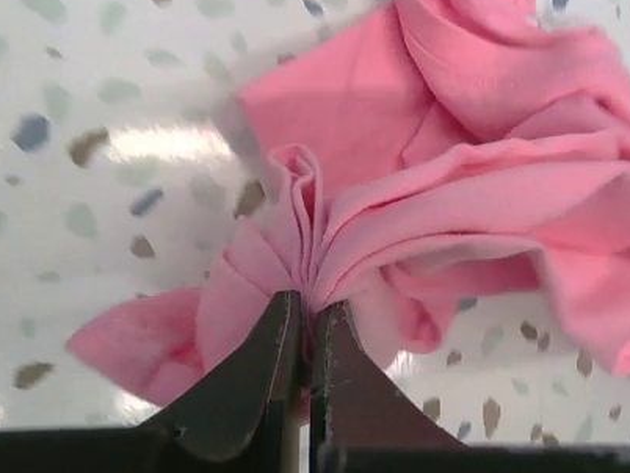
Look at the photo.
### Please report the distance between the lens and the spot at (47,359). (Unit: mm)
258

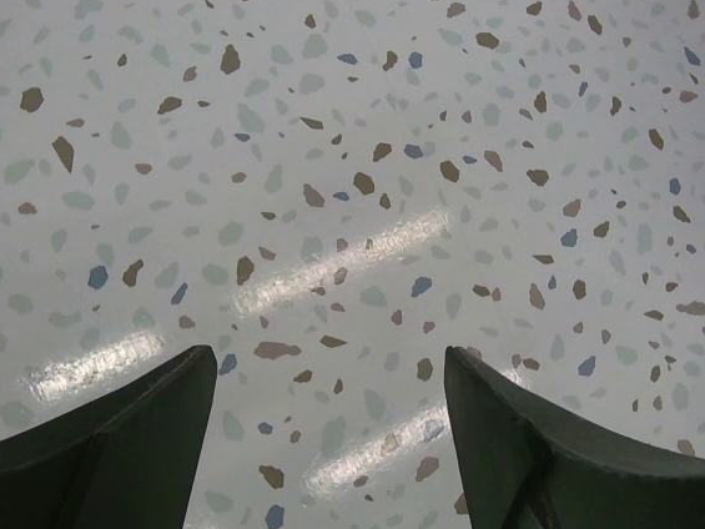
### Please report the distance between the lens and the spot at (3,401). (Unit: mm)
295

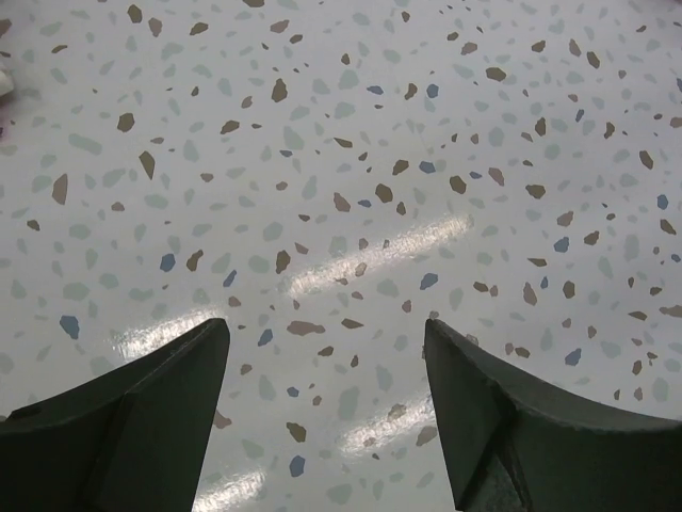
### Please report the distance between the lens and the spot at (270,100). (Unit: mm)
385

